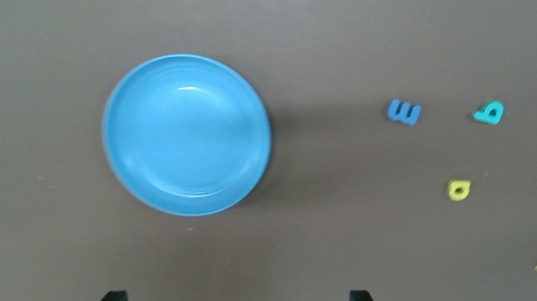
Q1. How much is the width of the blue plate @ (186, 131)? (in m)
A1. 0.198 metres or so.

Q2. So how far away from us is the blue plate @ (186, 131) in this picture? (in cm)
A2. Approximately 46.0 centimetres.

